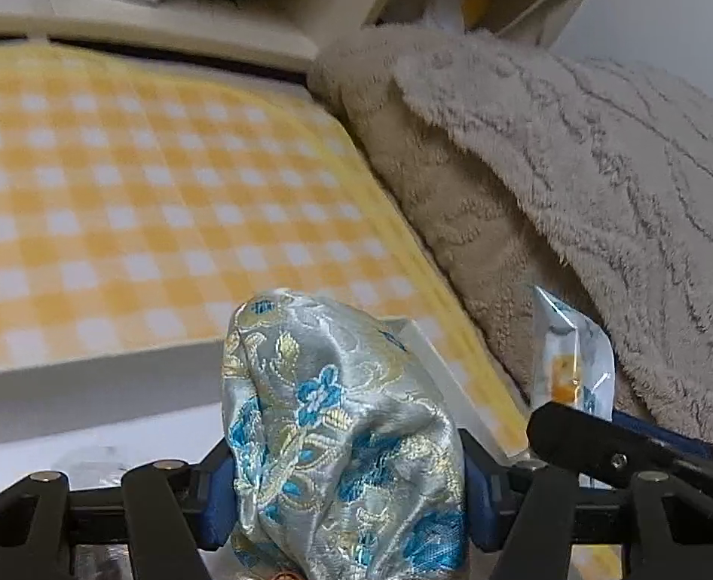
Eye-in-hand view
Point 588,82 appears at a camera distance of 0.43m.
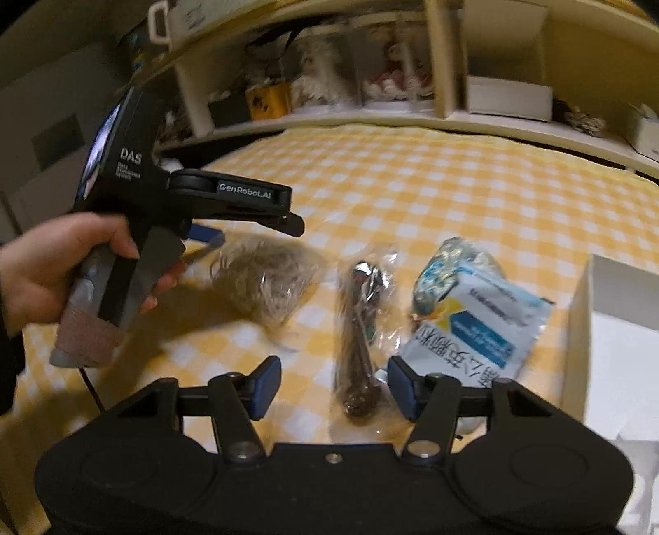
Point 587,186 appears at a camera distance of 0.29m.
